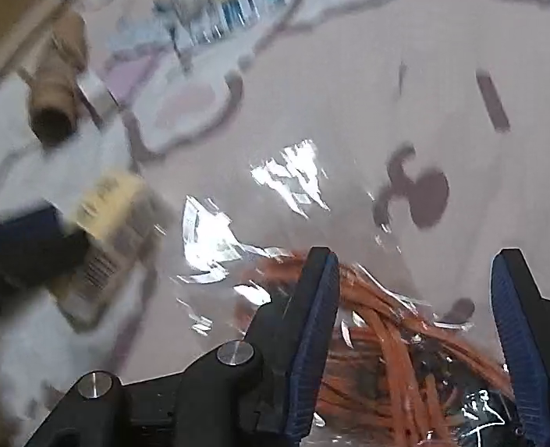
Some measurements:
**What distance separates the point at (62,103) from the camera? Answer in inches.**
14.3in

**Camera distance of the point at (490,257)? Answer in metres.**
0.137m

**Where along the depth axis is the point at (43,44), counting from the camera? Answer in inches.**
24.1in

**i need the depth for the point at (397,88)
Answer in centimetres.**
21.0cm

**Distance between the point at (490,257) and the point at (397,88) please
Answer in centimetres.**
10.4cm

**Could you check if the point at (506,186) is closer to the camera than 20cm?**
yes

